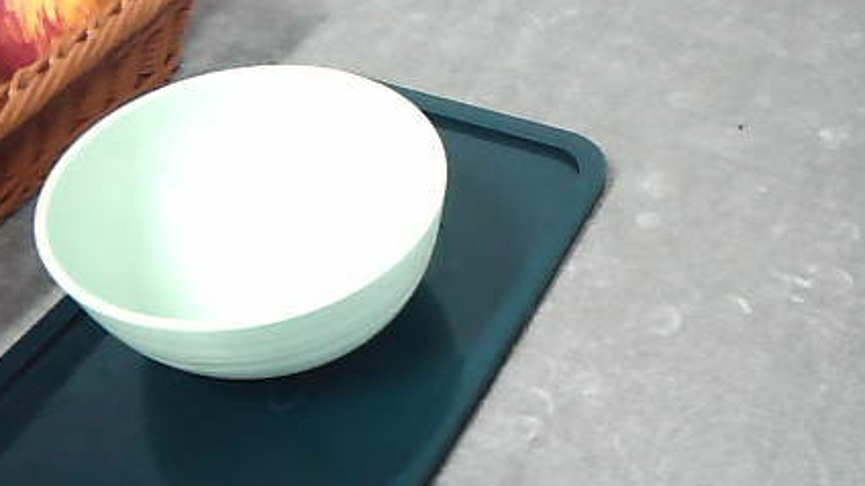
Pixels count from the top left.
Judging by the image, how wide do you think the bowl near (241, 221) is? 120 millimetres
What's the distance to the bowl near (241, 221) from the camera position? 349 millimetres
